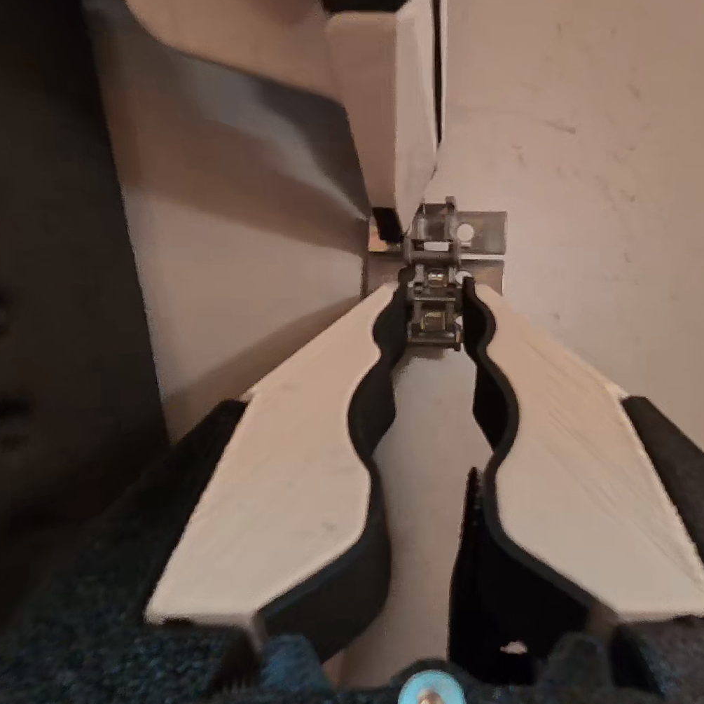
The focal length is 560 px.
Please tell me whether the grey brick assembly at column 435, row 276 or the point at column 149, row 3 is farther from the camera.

grey brick assembly at column 435, row 276

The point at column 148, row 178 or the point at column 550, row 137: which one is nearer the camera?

point at column 148, row 178

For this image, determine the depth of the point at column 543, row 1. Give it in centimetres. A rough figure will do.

18

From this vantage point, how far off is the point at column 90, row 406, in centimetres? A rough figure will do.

13

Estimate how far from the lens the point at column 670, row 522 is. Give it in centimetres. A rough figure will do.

7

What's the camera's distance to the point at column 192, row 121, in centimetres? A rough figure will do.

15

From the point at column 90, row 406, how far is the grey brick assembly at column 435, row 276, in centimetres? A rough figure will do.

8

